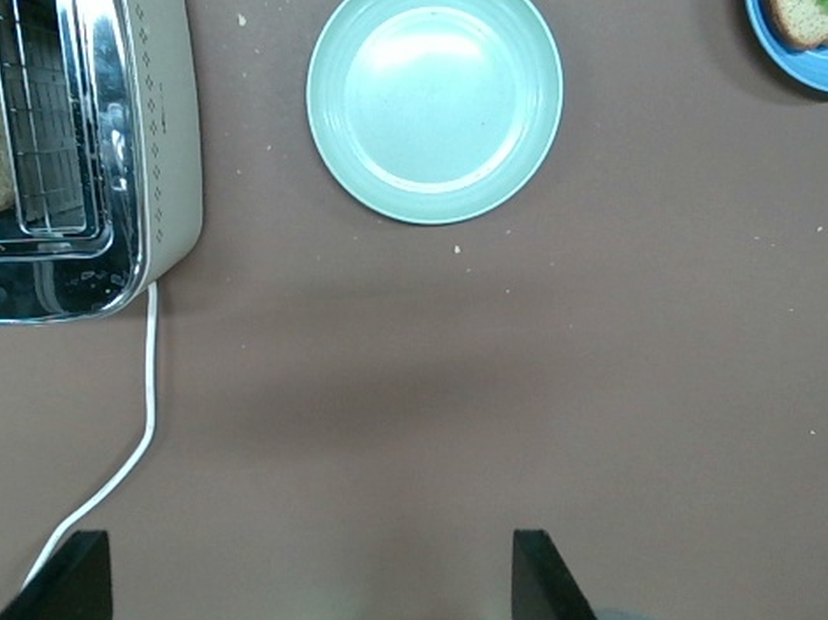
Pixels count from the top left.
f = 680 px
Please say distance from gripper finger tip until the plate near (435, 69). Use millimetres.
=> 446 millimeters
How far left or right of the fingertips is the toaster? Use millimetres.
=> left 142 millimeters
How far in front of the end effector tip, along its axis, is the toaster? Use millimetres.
=> 214 millimeters
